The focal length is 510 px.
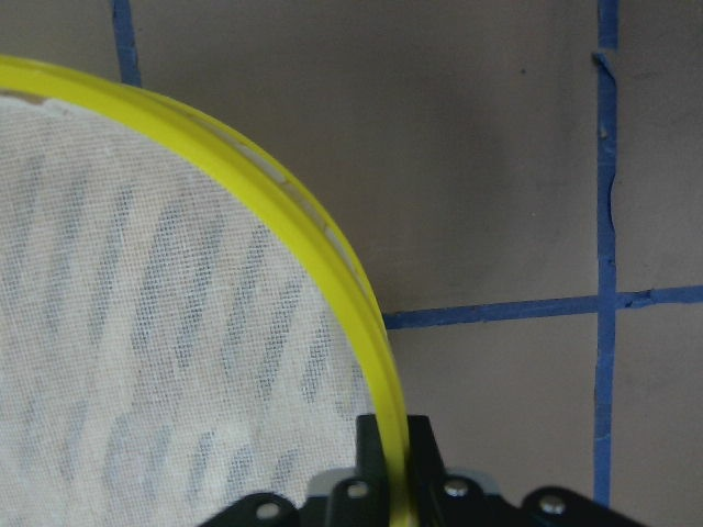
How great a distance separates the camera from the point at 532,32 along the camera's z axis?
0.836 feet

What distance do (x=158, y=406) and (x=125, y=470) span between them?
0.027 meters

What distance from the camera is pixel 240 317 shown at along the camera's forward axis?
0.533ft

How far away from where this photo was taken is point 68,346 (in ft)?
0.546

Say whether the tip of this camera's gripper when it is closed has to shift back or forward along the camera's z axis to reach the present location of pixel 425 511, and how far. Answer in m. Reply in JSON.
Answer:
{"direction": "back", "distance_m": 0.042}

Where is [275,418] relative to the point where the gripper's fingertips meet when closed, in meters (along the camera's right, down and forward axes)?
(-0.037, -0.007, 0.007)

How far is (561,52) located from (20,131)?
0.784ft

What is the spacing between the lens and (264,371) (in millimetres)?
165

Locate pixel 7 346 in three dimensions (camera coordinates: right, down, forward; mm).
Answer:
(-113, 27, 166)

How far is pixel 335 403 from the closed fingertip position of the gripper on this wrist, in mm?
22

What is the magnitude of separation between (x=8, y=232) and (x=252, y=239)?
77 millimetres

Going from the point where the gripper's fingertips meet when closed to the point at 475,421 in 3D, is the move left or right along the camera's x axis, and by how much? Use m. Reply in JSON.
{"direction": "right", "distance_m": 0.059}

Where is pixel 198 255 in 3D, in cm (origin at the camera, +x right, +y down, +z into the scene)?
(-4.8, -0.3, 15.8)

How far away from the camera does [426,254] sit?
0.278m

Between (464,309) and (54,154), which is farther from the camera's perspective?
(464,309)

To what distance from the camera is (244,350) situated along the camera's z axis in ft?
0.541

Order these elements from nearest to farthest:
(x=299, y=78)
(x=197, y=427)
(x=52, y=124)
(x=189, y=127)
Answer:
(x=189, y=127) < (x=52, y=124) < (x=197, y=427) < (x=299, y=78)

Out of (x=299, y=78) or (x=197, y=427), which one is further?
(x=299, y=78)

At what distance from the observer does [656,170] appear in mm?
269

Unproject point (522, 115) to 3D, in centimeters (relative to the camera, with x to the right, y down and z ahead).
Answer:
(8.7, -7.6, 26.3)

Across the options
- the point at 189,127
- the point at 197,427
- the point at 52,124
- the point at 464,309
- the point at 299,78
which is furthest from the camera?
the point at 464,309

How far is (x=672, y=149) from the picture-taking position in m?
0.267

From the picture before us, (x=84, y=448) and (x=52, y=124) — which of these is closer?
(x=52, y=124)

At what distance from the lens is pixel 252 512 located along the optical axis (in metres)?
0.104

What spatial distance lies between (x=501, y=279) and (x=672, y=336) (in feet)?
0.345

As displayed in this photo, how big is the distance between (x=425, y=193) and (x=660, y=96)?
13.0cm

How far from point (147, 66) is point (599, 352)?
0.946 ft
